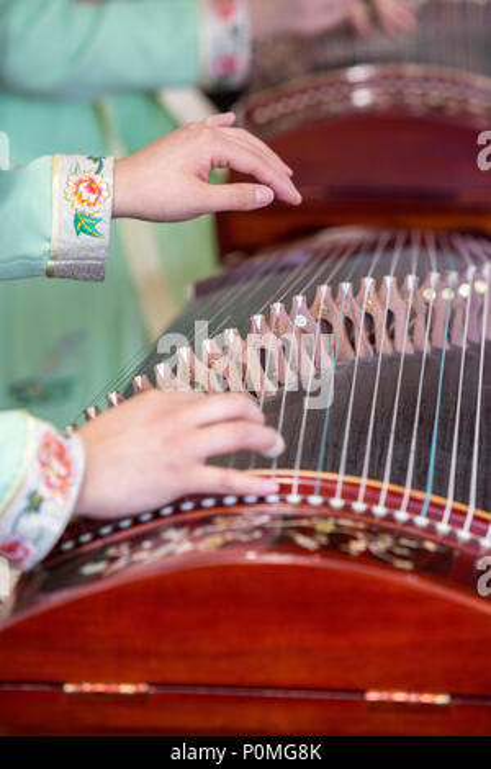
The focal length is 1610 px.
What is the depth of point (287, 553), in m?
1.364
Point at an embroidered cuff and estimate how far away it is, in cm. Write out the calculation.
Location: (81, 216)
Edges: (77, 278), (84, 156)
Apparent size = sqrt((84 - 77)^2 + (278 - 156)^2) = 122 px
True size: about 12.0 cm
Depth = focal length * true size / apparent size = 1610 * 12.0 / 122 = 158.4 cm
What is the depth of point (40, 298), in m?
2.347
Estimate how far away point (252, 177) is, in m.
1.575
